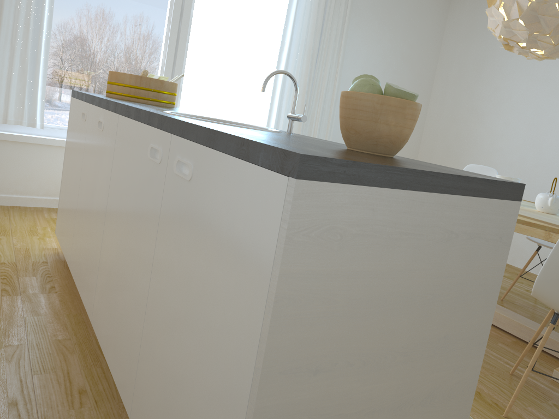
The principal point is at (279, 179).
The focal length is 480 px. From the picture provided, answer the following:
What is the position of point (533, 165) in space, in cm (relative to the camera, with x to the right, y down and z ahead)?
(239, -13, 454)

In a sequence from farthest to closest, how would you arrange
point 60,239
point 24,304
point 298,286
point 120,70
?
point 120,70 → point 60,239 → point 24,304 → point 298,286

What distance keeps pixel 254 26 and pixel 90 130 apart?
2.63 meters

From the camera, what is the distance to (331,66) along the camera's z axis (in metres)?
4.79

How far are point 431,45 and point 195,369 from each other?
524 centimetres

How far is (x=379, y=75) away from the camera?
5196mm

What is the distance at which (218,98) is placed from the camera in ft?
14.5

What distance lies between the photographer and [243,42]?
4.43 meters

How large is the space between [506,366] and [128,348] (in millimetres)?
1869

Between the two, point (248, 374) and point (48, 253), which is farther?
point (48, 253)

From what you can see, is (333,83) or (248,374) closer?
(248,374)

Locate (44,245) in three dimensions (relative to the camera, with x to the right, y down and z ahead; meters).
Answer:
(-1.42, 0.40, 2.92)

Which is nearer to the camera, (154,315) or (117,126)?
(154,315)

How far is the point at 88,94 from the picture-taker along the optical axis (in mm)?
2302

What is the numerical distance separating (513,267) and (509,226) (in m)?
3.95

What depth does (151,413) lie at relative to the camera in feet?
3.96

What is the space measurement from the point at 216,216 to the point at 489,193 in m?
0.56

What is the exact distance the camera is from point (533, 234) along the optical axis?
2.25m

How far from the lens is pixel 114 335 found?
1554mm

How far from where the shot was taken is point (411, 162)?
1105 mm

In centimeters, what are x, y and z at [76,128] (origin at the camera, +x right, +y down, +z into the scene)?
(-106, -26, 253)

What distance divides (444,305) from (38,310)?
1.79m

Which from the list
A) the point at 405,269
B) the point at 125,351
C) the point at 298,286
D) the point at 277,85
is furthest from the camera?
the point at 277,85
